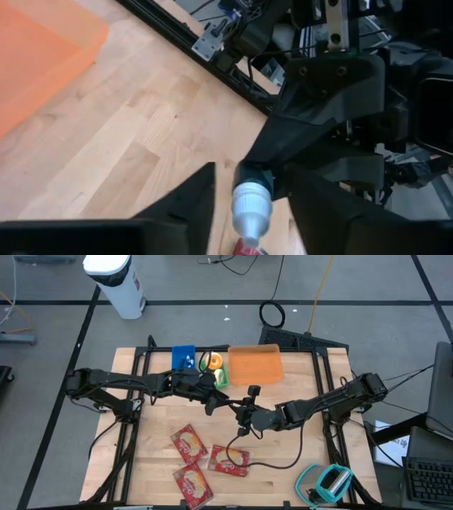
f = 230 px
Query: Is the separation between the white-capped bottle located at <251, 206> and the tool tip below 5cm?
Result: Yes
